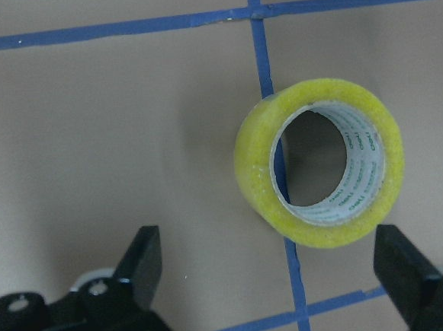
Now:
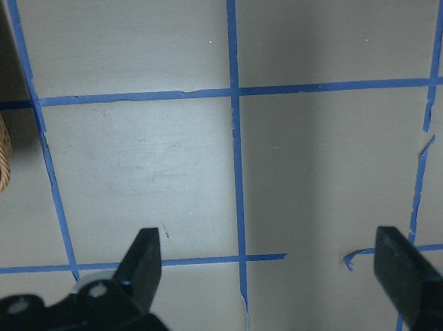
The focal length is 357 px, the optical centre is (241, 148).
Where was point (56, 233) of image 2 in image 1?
out of view
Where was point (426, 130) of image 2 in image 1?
out of view
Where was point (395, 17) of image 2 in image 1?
[221, 234]
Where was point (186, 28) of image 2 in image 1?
out of view
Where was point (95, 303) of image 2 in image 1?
on the gripper
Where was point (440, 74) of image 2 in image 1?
[310, 299]
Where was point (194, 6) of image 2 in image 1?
out of view
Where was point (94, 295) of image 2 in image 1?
on the gripper
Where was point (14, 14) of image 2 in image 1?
out of view
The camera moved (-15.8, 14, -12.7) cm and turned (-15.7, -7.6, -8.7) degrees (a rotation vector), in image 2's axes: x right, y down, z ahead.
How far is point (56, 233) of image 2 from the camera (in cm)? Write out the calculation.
In image 1: out of view, so can't triangulate
Depth by eye ≈ 48.7 cm
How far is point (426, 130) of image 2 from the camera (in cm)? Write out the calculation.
In image 1: out of view, so can't triangulate
Depth by eye ≈ 45.1 cm
